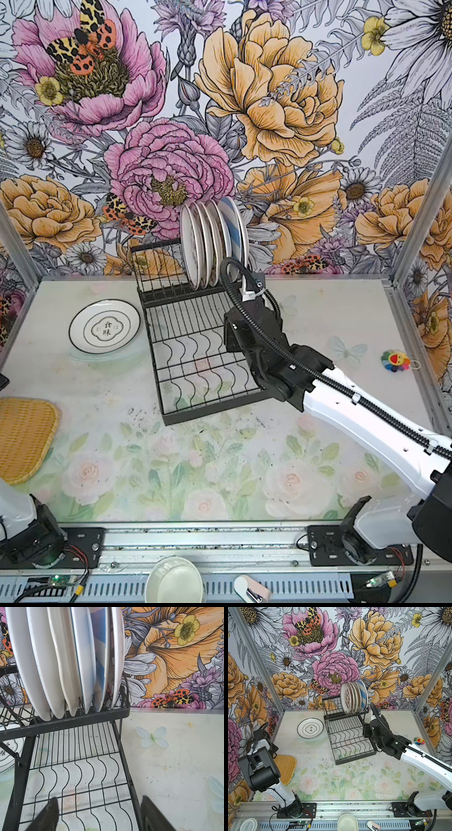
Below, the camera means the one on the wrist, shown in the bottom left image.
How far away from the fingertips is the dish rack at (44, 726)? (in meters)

0.142m.

